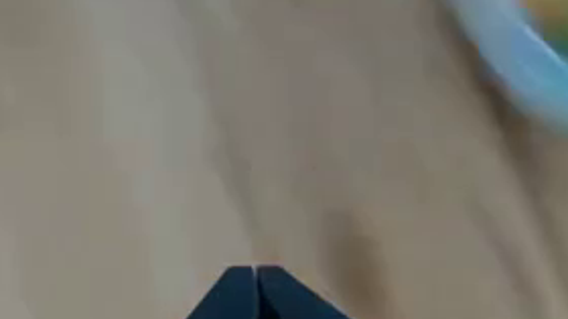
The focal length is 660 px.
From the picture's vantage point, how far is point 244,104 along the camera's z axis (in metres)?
0.27

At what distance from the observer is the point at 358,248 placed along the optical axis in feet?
0.83

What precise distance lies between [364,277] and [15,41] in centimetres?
17.2

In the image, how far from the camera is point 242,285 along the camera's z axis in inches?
3.76

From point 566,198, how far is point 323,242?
0.299 ft

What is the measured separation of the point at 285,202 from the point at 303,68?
0.06m

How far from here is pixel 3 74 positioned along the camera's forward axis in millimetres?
265

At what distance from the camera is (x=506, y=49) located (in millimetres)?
276

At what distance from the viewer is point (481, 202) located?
0.26m

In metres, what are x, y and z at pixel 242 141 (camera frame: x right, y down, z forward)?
(-0.018, -0.007, 0.264)

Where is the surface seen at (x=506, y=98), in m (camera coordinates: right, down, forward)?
(0.086, -0.024, 0.277)

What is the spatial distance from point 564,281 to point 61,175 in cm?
19.5

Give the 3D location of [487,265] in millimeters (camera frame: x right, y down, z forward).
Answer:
(74, 39, 255)

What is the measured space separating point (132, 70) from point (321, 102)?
7.9 cm

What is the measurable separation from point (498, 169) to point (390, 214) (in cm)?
4.6

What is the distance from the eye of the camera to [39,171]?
254 mm

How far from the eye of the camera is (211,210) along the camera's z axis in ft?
0.84

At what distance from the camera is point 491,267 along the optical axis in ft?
0.84
